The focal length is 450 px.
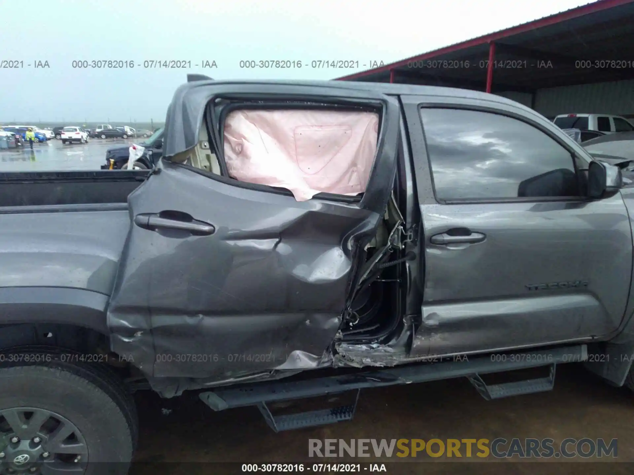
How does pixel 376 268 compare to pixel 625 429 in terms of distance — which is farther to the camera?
pixel 625 429

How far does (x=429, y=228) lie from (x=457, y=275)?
11.7 inches

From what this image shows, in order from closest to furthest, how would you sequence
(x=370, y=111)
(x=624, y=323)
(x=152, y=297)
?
(x=152, y=297) → (x=370, y=111) → (x=624, y=323)

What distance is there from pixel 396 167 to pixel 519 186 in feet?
2.55

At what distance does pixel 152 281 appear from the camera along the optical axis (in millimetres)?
1832

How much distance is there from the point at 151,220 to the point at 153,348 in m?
0.55

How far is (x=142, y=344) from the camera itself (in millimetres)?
1890

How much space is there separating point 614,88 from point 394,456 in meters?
23.1

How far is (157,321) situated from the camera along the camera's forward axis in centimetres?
188

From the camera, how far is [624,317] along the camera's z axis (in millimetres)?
2701

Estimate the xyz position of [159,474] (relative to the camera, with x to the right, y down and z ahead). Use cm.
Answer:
(-85, 129, 243)

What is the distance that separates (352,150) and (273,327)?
0.95 m

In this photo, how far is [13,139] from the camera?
29.3 metres

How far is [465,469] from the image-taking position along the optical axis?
2.54 metres

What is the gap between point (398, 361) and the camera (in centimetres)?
240

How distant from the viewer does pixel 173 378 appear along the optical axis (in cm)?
209

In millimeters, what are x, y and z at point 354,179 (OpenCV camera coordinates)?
(185, -291, 2229)

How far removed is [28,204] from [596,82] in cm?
2453

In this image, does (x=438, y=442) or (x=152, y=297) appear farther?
(x=438, y=442)

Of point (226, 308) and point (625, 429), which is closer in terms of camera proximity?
point (226, 308)

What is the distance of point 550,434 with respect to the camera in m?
2.84

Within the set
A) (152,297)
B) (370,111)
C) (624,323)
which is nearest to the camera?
(152,297)

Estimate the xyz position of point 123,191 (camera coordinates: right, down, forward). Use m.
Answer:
(-1.53, -0.36, 3.52)
